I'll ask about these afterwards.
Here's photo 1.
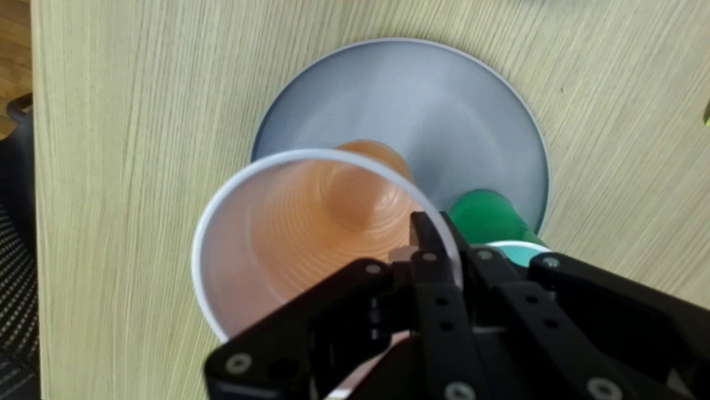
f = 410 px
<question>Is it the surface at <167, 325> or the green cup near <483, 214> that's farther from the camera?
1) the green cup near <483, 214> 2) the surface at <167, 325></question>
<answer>2</answer>
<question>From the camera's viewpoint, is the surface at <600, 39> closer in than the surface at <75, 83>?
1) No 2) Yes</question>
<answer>2</answer>
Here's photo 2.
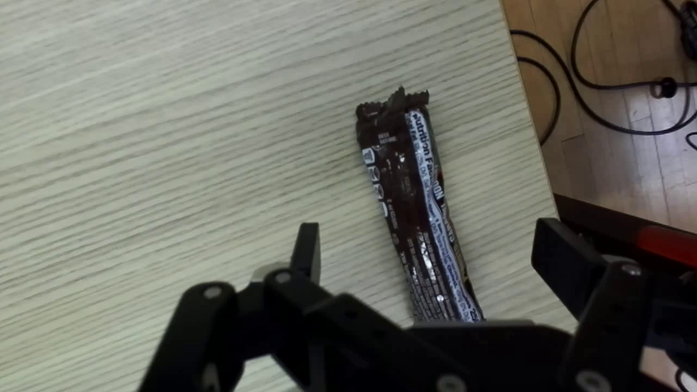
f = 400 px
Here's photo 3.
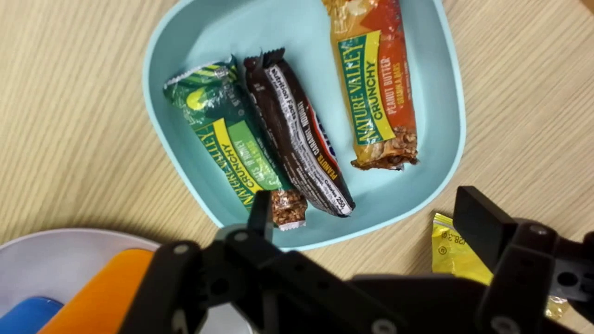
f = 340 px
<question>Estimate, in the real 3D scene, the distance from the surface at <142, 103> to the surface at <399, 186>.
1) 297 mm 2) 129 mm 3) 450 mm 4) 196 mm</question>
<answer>4</answer>
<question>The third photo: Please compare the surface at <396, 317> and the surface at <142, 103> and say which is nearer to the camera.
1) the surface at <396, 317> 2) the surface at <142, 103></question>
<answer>1</answer>
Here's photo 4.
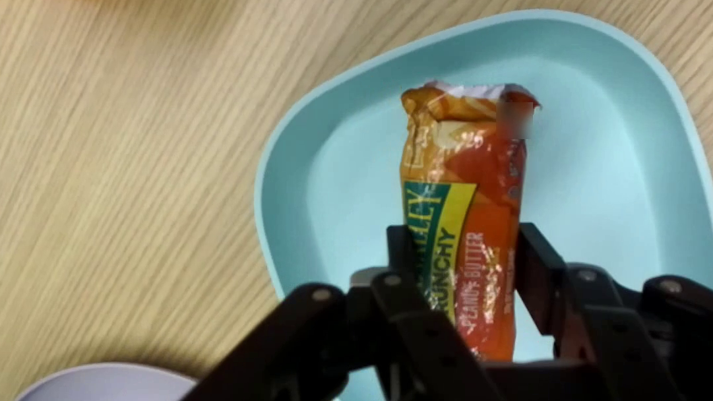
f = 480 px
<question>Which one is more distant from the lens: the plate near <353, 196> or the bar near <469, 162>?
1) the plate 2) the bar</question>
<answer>1</answer>
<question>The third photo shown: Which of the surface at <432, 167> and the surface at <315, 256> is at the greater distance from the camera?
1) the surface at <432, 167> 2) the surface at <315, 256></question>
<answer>2</answer>
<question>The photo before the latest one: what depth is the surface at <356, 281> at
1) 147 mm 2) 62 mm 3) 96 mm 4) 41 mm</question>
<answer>3</answer>
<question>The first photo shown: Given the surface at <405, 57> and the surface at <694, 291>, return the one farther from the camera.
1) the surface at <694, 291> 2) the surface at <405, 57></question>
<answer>1</answer>
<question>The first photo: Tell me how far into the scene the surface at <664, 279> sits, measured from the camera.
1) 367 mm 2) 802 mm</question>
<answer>1</answer>
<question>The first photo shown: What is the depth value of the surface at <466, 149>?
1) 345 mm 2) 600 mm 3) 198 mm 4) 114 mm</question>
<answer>1</answer>
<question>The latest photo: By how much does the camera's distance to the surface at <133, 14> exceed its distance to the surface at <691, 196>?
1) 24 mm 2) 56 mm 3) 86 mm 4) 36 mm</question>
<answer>2</answer>
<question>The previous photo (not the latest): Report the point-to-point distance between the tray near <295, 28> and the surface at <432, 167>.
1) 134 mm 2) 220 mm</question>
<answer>1</answer>
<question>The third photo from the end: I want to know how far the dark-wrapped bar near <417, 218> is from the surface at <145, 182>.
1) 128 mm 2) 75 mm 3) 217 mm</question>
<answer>1</answer>
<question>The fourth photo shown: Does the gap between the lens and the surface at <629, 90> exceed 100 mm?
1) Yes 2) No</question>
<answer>1</answer>
